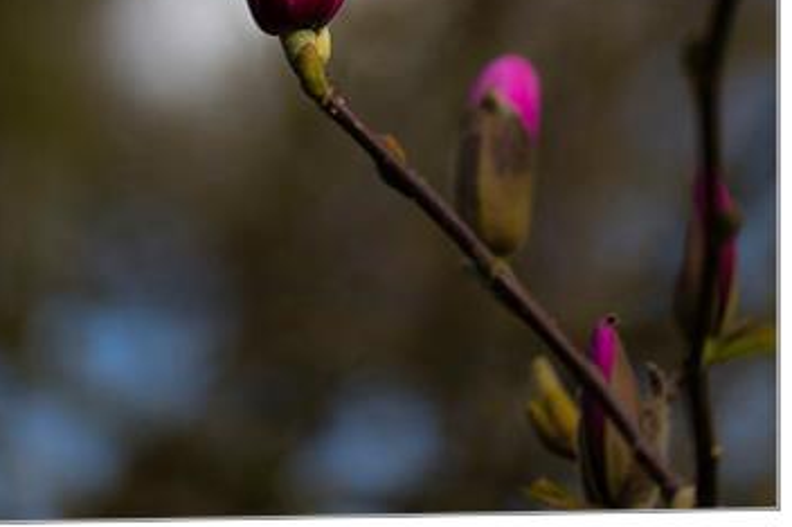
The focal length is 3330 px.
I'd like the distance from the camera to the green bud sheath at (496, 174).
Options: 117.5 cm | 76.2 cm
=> 76.2 cm
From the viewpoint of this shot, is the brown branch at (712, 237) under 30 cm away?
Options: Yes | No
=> No
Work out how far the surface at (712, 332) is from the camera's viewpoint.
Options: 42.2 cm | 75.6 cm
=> 75.6 cm
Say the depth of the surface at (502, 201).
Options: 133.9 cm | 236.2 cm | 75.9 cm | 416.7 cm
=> 75.9 cm
